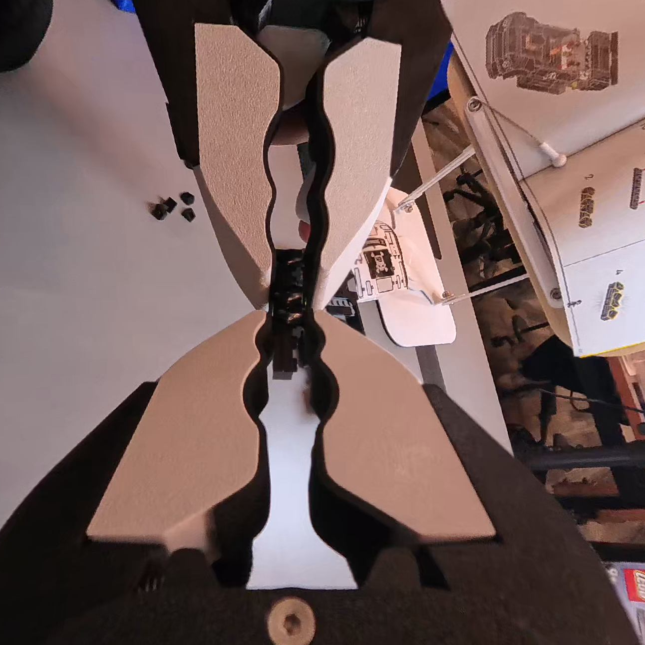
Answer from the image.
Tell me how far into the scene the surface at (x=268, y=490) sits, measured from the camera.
Around 7.5 cm
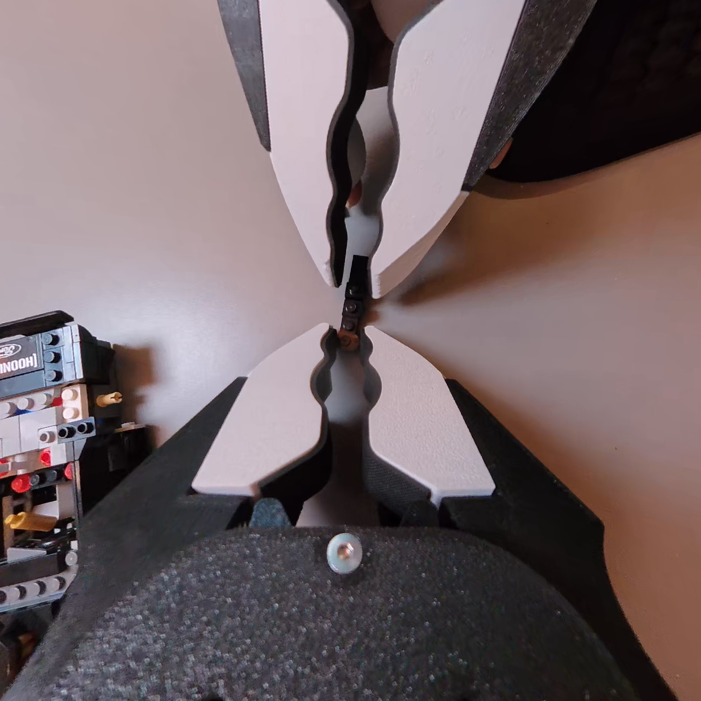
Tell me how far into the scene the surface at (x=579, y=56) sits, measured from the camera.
Around 14.0 cm
